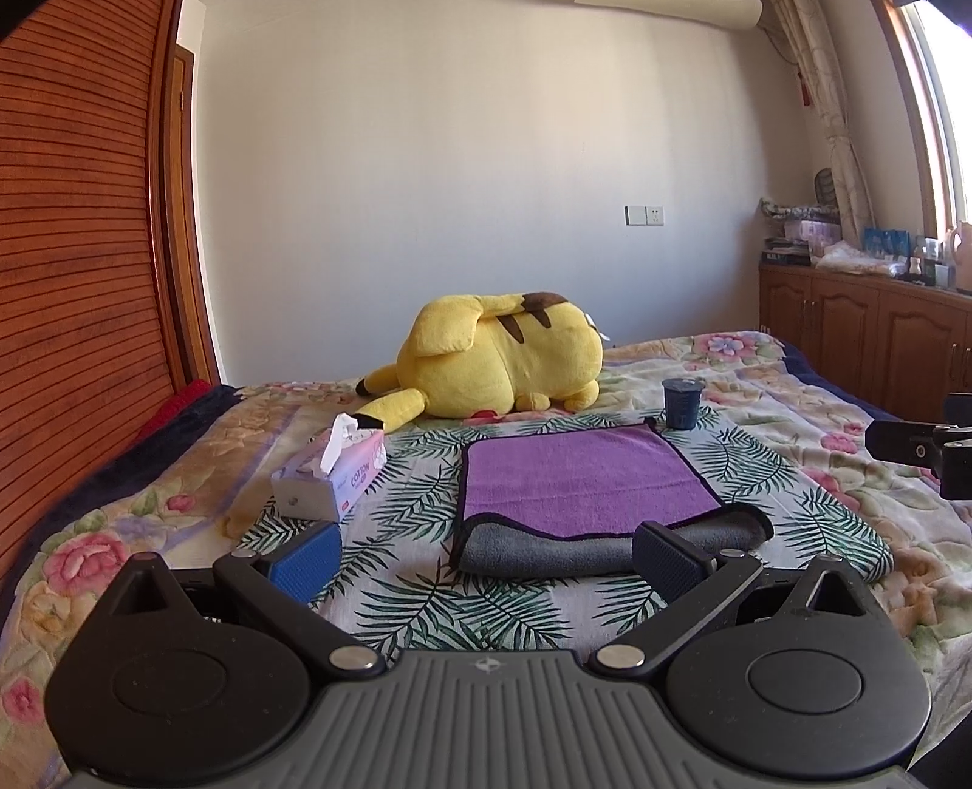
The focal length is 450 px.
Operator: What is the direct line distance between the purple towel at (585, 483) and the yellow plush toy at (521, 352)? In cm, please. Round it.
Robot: 34cm
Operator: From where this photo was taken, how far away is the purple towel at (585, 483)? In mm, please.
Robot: 483mm
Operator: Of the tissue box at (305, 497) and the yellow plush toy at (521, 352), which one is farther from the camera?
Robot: The yellow plush toy
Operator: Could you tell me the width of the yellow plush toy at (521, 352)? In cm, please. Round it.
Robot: 20cm
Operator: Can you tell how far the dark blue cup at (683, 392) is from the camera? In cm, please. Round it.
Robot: 58cm
